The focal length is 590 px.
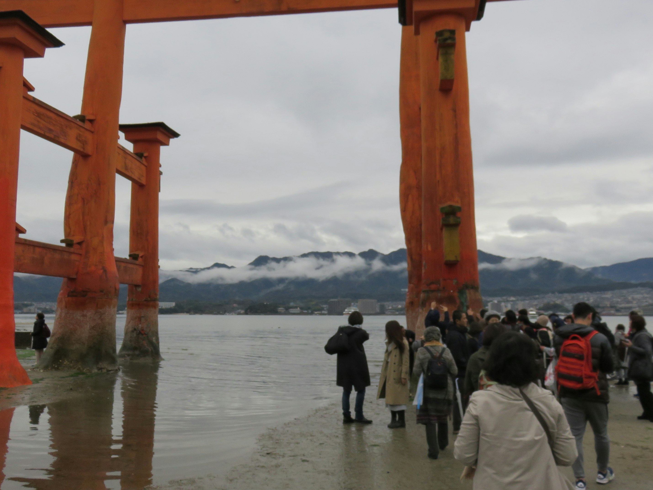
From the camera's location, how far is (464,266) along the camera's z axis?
12.7 meters

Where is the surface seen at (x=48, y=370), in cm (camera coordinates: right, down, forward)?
(-640, 289, 1346)

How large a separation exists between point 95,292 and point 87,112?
181 inches

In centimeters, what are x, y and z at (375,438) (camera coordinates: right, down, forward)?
(59, 237, 736)

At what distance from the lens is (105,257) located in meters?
14.9

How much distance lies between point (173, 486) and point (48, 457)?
1.76 meters

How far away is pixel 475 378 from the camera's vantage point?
6.55m

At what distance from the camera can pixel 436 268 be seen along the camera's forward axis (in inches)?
505

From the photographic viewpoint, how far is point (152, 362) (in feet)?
59.8

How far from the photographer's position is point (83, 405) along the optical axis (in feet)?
30.8

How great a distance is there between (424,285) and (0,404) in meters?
8.32

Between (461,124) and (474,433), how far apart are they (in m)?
10.9

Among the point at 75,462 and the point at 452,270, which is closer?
the point at 75,462

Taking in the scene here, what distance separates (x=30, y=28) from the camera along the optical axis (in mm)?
11517

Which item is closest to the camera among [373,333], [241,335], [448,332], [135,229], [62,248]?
[448,332]

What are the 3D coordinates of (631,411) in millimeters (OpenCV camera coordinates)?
(4783, 2604, 9615)

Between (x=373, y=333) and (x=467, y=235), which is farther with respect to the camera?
(x=373, y=333)

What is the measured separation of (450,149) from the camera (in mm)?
12949

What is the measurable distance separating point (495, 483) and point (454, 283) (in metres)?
9.74

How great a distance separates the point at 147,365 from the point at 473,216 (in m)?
10.4

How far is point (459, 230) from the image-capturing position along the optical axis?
1268 cm

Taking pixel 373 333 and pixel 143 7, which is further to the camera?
pixel 373 333

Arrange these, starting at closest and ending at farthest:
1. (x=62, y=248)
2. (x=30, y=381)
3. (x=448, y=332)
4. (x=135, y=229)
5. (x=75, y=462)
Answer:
(x=75, y=462) → (x=448, y=332) → (x=30, y=381) → (x=62, y=248) → (x=135, y=229)
